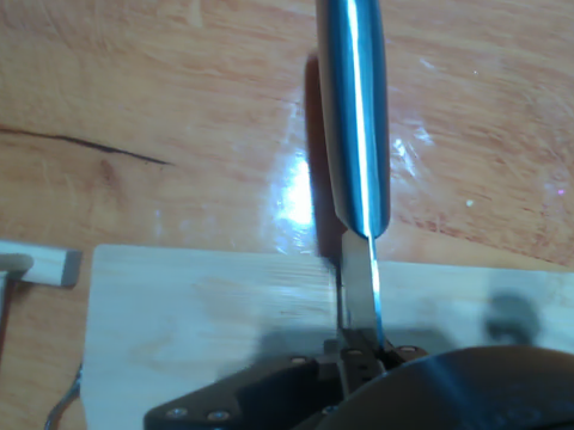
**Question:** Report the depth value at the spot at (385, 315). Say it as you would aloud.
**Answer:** Two hundred seventy-eight millimetres

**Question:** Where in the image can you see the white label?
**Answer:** Not in frame

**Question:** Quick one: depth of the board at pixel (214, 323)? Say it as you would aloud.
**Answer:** Two hundred eighty-one millimetres

